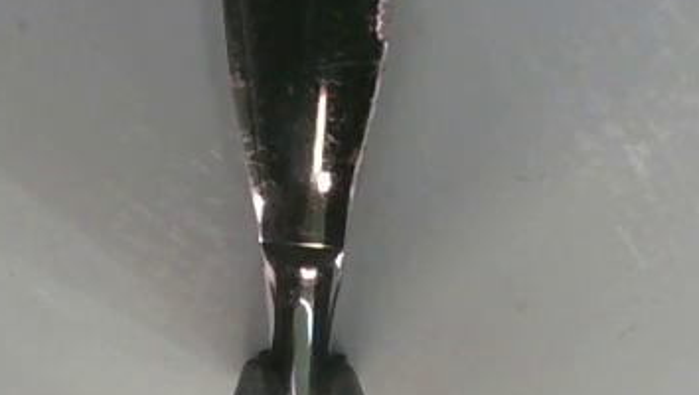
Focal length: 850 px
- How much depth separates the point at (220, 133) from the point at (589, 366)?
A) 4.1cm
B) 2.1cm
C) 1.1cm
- A
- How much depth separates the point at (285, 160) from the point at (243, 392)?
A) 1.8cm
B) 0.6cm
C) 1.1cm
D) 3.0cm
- D
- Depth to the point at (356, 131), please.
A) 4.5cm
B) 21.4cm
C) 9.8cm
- C
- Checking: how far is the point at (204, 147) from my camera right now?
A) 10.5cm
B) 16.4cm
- A
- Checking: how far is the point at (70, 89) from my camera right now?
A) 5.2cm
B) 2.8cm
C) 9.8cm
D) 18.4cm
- C
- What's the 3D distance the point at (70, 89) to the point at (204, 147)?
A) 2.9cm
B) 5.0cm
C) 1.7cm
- C
